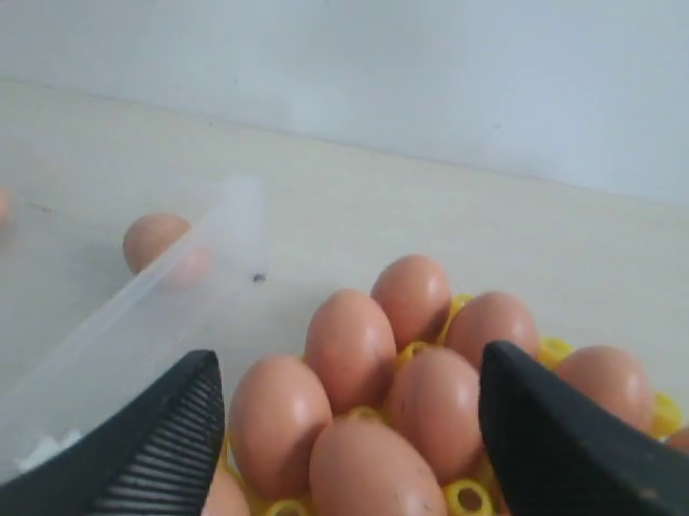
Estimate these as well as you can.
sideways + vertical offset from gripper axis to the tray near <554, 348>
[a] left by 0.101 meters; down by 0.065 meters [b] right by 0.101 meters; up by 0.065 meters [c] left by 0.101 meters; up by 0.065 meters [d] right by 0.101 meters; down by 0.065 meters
d
